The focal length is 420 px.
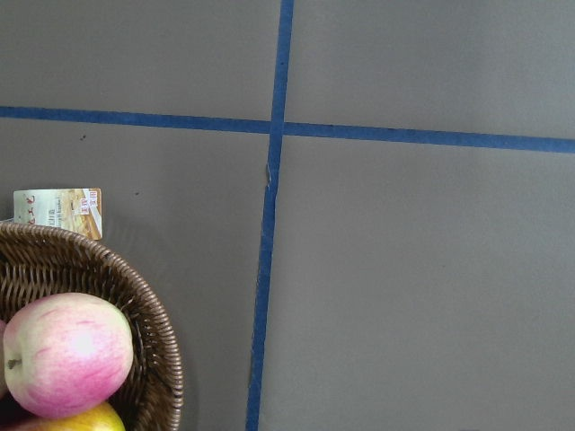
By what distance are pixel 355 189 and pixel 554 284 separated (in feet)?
0.533

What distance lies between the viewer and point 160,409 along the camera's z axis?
301mm

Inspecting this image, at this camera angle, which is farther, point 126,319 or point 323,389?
point 323,389

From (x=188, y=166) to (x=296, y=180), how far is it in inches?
3.44

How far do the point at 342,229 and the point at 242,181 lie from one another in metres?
0.088

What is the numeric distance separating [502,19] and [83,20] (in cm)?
32.9

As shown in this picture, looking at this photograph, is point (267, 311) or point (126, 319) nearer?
point (126, 319)

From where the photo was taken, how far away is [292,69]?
32.3 centimetres

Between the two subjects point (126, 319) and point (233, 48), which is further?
point (233, 48)

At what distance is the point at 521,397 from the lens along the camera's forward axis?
0.311 meters

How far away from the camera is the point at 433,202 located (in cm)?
31.4

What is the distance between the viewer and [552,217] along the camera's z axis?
0.305 metres

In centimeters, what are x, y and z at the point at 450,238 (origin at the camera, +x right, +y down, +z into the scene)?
(12.2, 1.8, 31.3)

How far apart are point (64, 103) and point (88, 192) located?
0.253 ft

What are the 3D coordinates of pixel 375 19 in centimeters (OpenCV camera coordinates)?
(6.6, -14.8, 31.6)

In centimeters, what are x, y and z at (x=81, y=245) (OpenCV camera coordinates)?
(-14.8, 2.3, 29.6)

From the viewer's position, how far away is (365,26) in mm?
317

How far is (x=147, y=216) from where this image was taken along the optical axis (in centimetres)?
33.7

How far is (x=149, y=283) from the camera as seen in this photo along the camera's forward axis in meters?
0.337

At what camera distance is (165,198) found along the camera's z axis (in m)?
0.335

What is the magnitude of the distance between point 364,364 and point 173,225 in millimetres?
186
